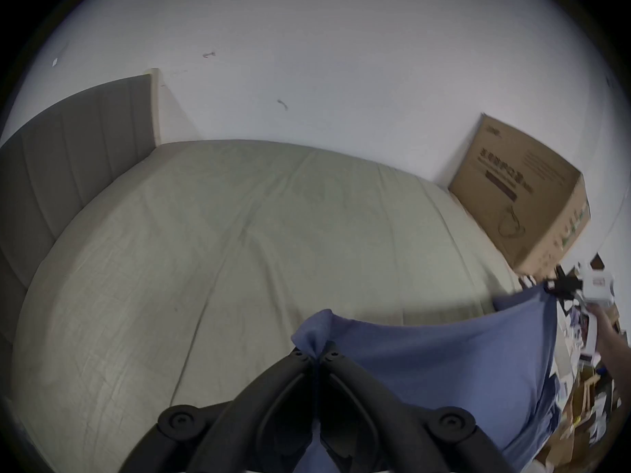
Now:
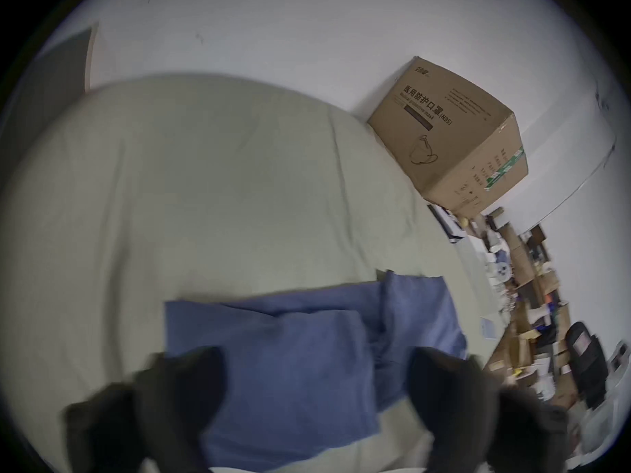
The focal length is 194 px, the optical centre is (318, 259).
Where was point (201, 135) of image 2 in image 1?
[348, 245]
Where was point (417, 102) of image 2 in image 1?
[496, 168]
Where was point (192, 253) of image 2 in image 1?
hidden
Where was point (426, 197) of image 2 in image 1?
[516, 271]
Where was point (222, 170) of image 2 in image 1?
[390, 299]
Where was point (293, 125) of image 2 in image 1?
[412, 218]
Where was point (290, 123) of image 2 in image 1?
[409, 216]
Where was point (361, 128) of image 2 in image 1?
[451, 202]
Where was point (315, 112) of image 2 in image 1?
[415, 192]
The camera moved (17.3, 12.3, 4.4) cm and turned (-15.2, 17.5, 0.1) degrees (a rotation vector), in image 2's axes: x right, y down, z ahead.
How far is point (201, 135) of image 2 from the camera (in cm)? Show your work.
In image 1: (348, 245)
Lens distortion: too large to triangulate
Estimated depth ≈ 28.0 cm
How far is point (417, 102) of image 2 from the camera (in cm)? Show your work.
In image 1: (496, 168)
Lens distortion: too large to triangulate
Estimated depth ≈ 59.6 cm
